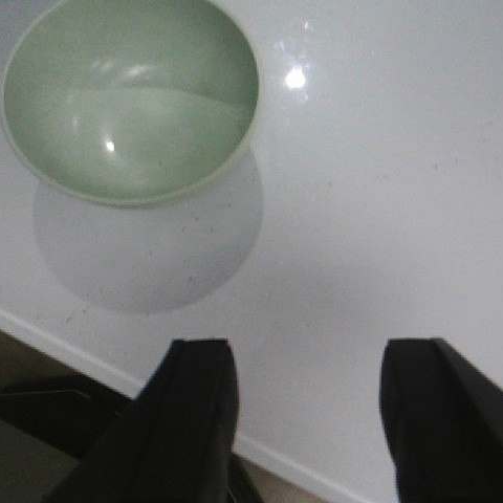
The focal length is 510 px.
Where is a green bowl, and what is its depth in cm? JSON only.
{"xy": [130, 94], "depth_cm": 31.9}
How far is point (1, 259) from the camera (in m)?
0.300
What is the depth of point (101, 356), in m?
0.288
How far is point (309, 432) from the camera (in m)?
0.281
